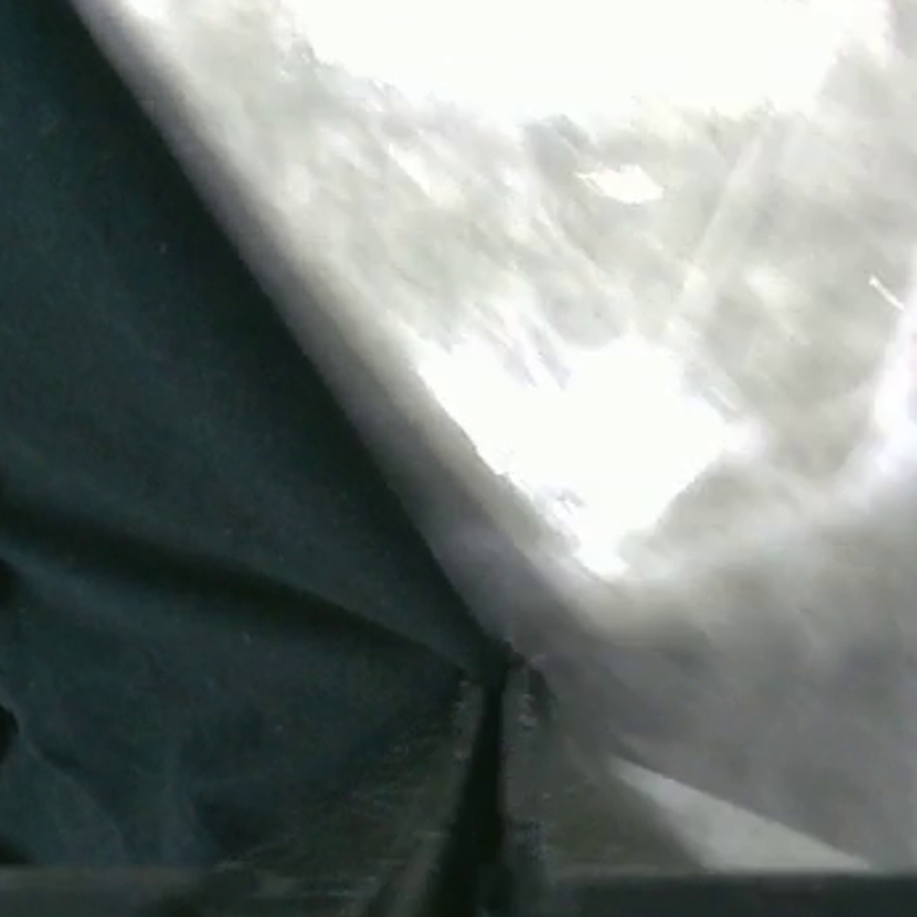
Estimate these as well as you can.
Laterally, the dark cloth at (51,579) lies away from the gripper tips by 8.0cm left.
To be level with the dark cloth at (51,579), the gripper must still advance 3.3cm.
